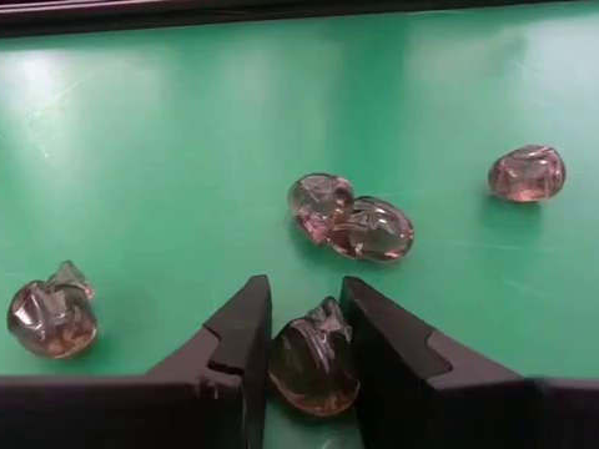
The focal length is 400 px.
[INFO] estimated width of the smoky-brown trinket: 19 mm
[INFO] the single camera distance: 125 mm
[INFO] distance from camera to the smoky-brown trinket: 86 mm
